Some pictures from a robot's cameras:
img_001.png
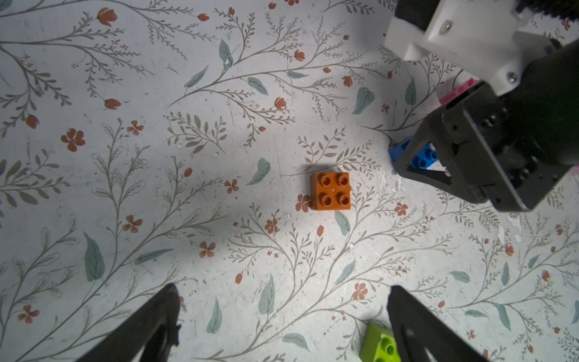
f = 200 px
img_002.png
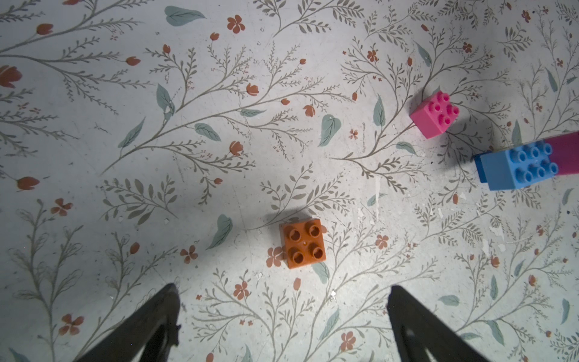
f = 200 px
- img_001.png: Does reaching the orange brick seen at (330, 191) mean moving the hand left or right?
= right
